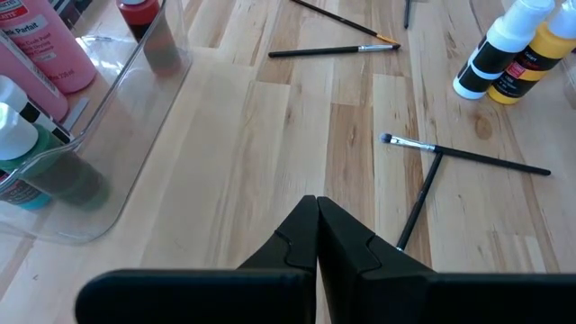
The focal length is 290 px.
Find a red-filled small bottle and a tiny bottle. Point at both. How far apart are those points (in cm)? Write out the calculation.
Red-filled small bottle: pixel (160, 49), depth ≈ 25.5 cm
Tiny bottle: pixel (553, 44), depth ≈ 24.5 cm
Offset in the image plane ≈ 33.8 cm
Depth offset = 25.5 - 24.5 = 1.0 cm
Distance = sqrt(offset in the image plane^2 + depth offset^2) = sqrt(33.8^2 + 1.0^2) = 33.8 cm
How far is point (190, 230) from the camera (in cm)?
23.4
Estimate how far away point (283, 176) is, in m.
0.260
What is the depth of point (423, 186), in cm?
25.4
